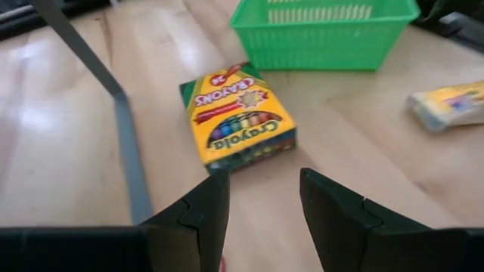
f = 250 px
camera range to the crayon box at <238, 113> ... 19 centimeters
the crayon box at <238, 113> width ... 7 centimeters
